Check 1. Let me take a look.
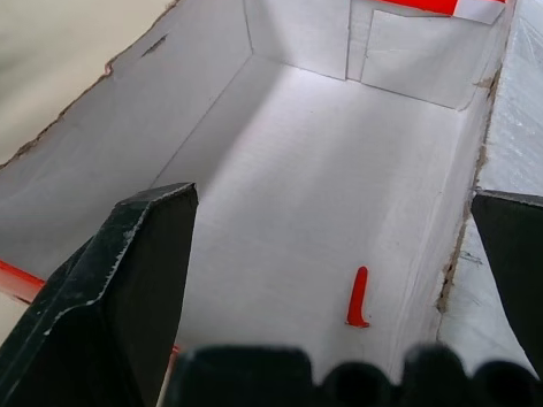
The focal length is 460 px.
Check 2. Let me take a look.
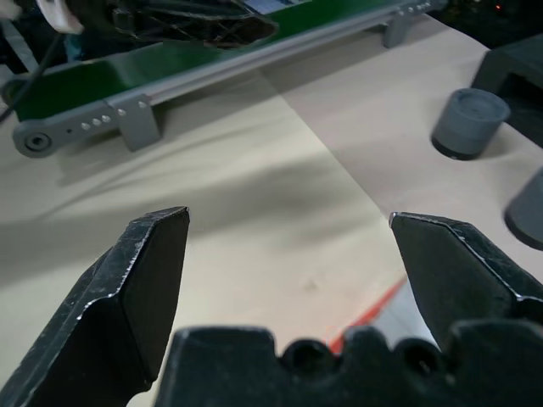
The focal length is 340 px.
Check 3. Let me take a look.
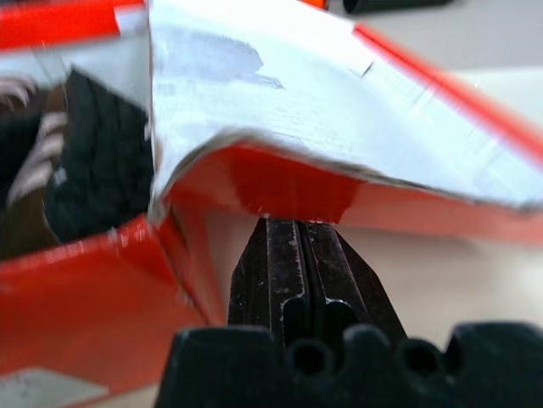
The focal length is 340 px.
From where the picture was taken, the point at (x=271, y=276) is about 6.4 cm away.
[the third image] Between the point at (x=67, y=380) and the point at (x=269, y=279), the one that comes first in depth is the point at (x=269, y=279).
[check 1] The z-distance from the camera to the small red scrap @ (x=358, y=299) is 20.8 cm.
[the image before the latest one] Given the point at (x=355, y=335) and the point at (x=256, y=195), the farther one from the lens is the point at (x=256, y=195).
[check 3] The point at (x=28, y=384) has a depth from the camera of 9.1 cm.
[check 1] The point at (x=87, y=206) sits 21.6 cm from the camera.
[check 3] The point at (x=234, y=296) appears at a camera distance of 6.5 cm.
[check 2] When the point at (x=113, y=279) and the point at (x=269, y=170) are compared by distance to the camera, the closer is the point at (x=113, y=279).
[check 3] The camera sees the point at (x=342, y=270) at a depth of 6.7 cm.
